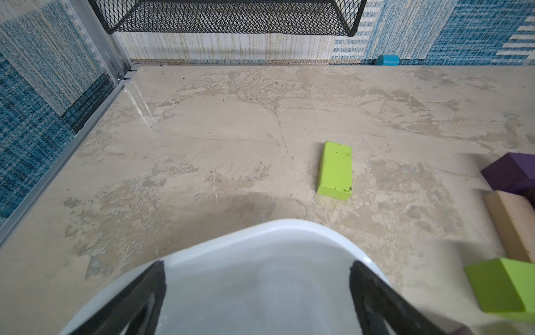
Width across the green cube at <335, 165>, please. A rough figure will do. Answer: 3 cm
Camera distance of the green cube at <335, 165>? A rough figure will do. Answer: 19 cm
